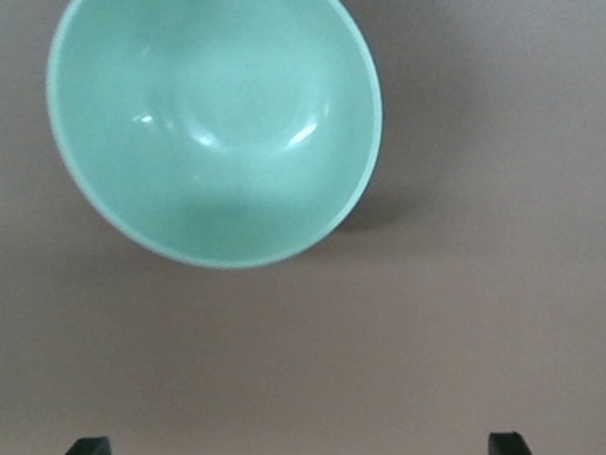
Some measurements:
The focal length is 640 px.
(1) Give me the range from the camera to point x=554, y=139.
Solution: approx. 29.0 cm
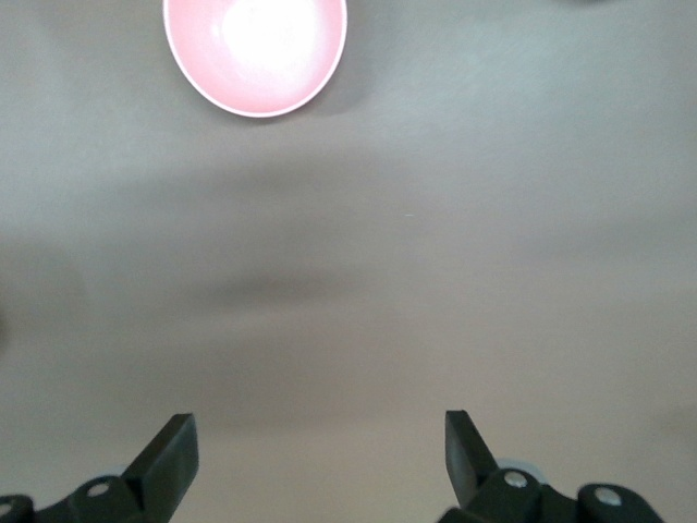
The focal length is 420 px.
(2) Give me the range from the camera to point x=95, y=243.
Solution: approx. 42.3 cm
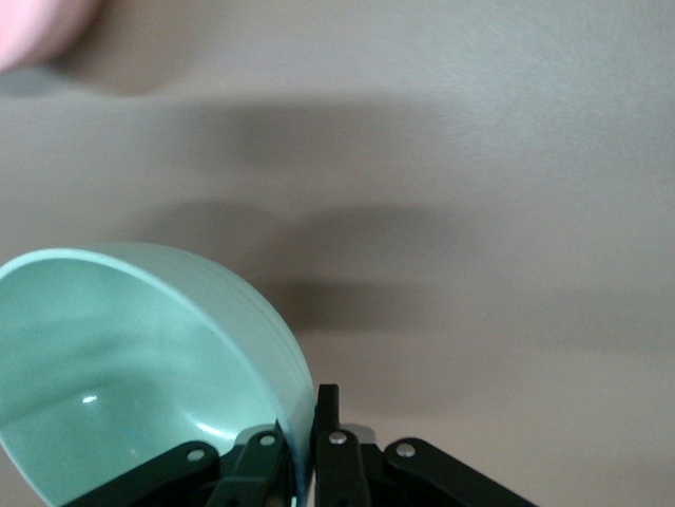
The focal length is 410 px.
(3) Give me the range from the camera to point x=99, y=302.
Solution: approx. 16.3 cm
